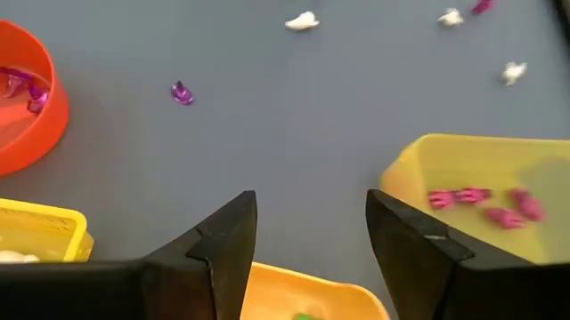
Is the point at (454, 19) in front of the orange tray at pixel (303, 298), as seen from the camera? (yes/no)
No
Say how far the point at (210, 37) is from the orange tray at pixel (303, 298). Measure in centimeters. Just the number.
25.2
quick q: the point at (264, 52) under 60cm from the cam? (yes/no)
Yes
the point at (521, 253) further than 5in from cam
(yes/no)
Yes
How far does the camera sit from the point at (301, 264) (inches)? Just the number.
9.1
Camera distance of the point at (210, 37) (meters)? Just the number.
0.287
